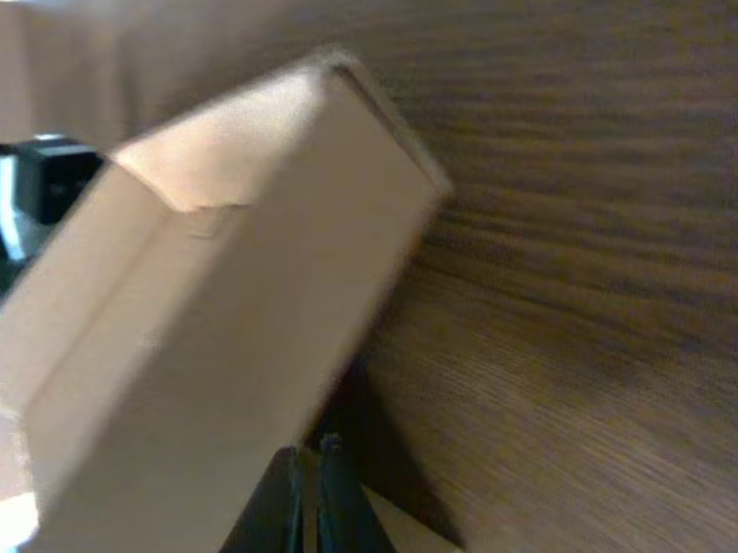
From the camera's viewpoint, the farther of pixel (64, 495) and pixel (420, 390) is pixel (420, 390).
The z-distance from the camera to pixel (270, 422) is 111 millimeters.
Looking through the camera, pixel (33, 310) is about 243 millimeters away.
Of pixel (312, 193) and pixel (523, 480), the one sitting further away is pixel (523, 480).
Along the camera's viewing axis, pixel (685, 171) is 94 millimeters out.
